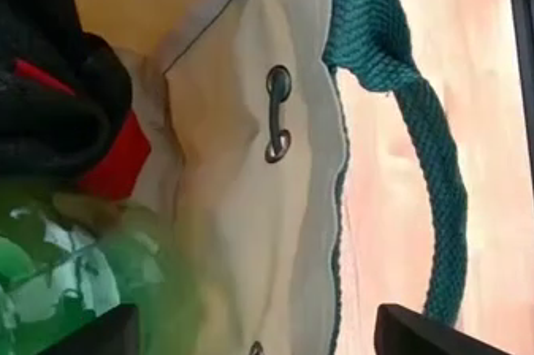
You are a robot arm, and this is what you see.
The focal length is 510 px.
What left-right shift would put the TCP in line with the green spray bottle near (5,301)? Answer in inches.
For the green spray bottle near (5,301): 2.3 in to the left.
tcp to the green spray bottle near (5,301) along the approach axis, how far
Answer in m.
Looks like 0.007 m.
